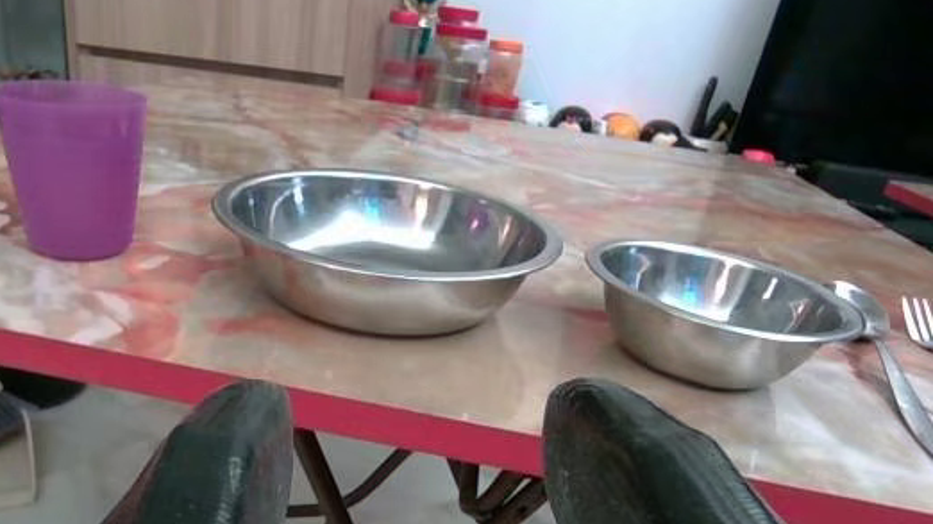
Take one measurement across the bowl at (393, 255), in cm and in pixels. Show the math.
True span ≈ 13.8 cm
Opposite edges: (228, 228), (525, 278)
Span in the image = √((525 - 228)² + (278 - 228)²) = 301 px
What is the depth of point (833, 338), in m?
0.313
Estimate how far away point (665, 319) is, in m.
0.326
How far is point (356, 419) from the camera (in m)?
0.294
